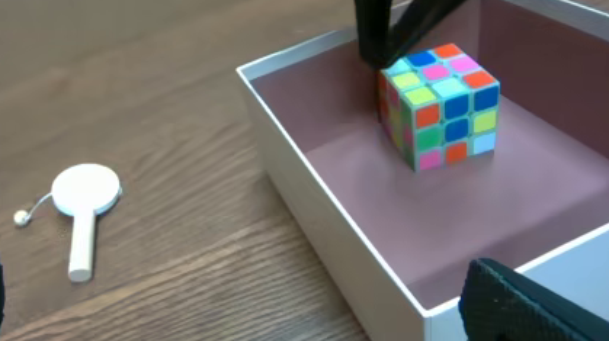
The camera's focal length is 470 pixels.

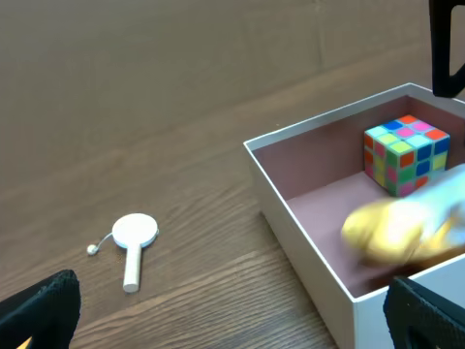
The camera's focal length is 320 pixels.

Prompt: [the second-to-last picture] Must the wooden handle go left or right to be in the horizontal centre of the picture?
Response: Right

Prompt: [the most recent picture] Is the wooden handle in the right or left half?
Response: Left

